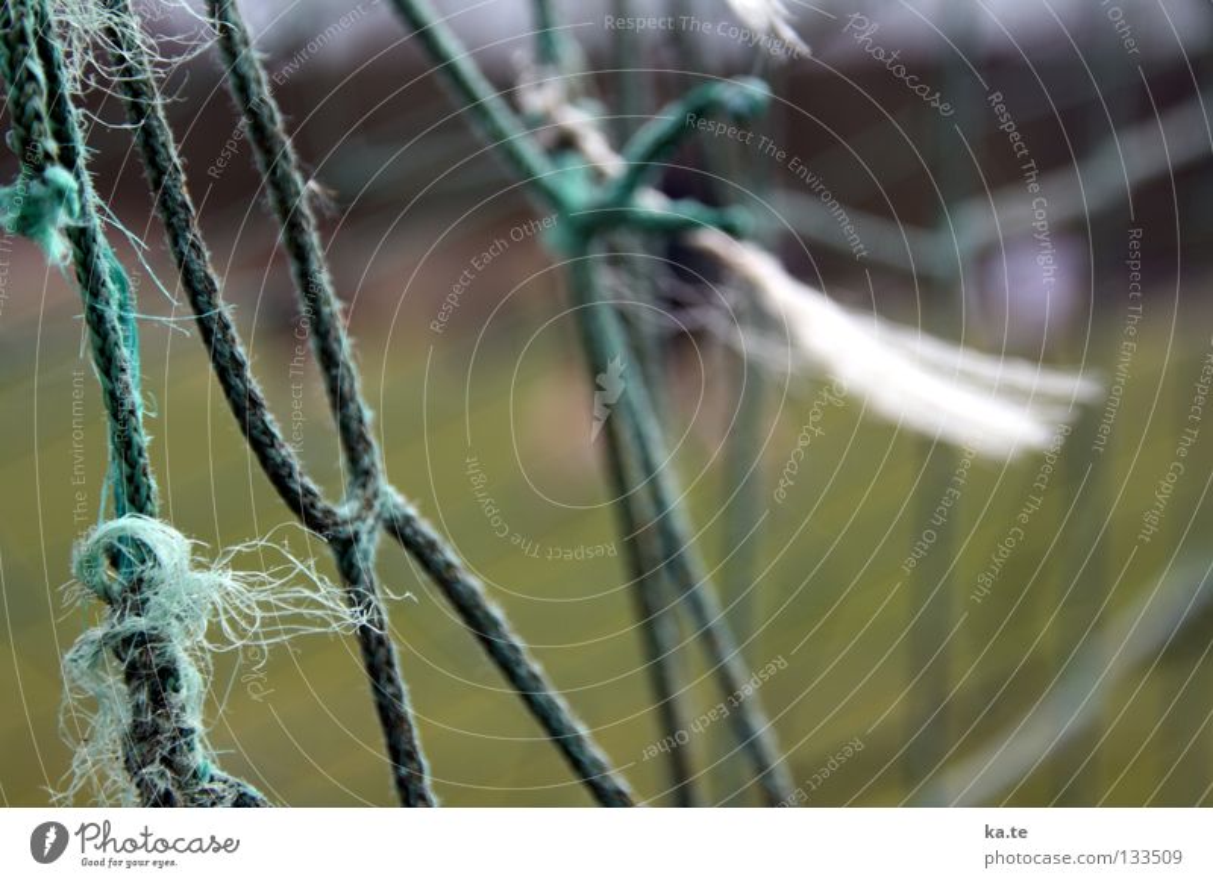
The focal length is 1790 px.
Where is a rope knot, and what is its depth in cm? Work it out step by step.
Position in the image: (175, 653)
Edge pixels: (72, 796), (253, 541)
Size in pixels = sqrt((253 - 72)**2 + (796 - 541)**2) = 313 px
Actual size ~ 4.0 cm
Distance = focal length * actual size / size in pixels = 1790 * 4.0 / 313 = 22.9 cm
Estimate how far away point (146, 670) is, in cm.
22.7
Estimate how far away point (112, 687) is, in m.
0.227
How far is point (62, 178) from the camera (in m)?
0.213
